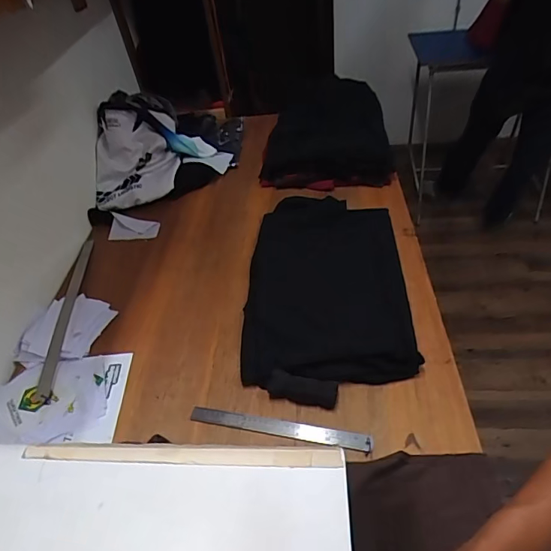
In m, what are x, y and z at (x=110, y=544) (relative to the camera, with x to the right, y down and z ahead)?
(-0.190, 0.310, 0.499)

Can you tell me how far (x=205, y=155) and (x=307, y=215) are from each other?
417 mm

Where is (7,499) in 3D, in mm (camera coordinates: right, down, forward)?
(-336, 281, 543)

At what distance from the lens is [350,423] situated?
0.757 meters

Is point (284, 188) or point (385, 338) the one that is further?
point (284, 188)

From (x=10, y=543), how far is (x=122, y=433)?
0.278 m

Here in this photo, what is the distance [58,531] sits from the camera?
51.2 centimetres

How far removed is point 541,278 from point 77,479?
2.156 meters

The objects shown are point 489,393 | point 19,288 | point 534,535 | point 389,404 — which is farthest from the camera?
point 489,393

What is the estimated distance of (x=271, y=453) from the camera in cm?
56.9

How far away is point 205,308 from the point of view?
0.948 meters

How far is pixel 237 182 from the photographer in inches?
51.44

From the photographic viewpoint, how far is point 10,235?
0.989 metres

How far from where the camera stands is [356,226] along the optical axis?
1.167 metres

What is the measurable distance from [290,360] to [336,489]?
1.021 feet

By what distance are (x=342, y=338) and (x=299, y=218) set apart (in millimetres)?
435

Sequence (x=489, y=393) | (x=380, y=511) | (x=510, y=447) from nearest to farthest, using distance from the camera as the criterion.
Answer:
(x=380, y=511)
(x=510, y=447)
(x=489, y=393)

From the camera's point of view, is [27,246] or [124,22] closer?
[27,246]

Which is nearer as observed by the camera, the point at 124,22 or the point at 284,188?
the point at 284,188

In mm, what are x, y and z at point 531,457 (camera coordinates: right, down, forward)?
(842, 600, 1425)

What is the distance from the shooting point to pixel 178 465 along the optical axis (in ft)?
1.841

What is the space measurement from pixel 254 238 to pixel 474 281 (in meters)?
1.329

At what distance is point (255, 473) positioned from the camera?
55.0 centimetres
